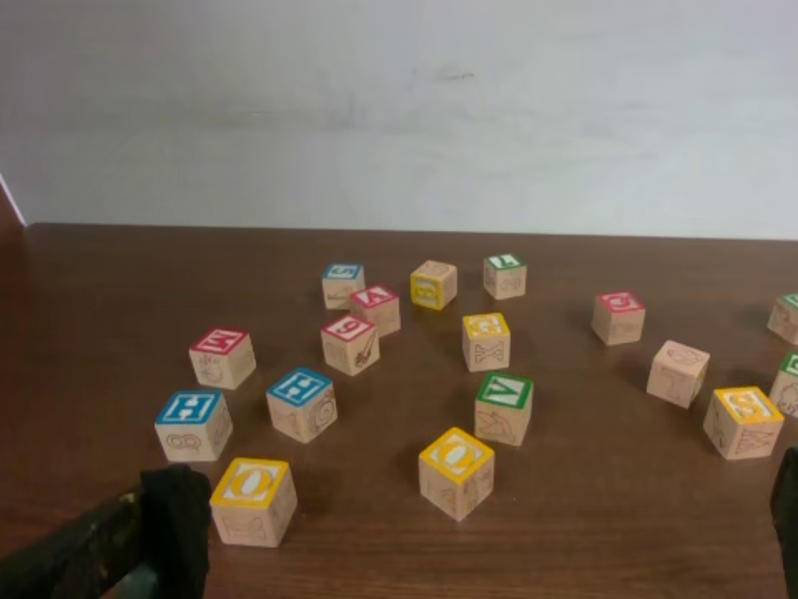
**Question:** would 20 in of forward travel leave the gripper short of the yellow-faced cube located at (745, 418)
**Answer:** no

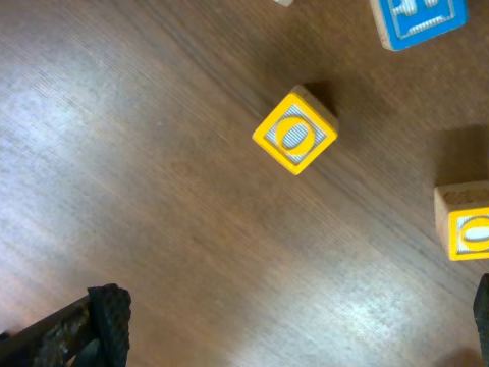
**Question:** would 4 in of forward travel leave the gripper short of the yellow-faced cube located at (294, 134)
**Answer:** no

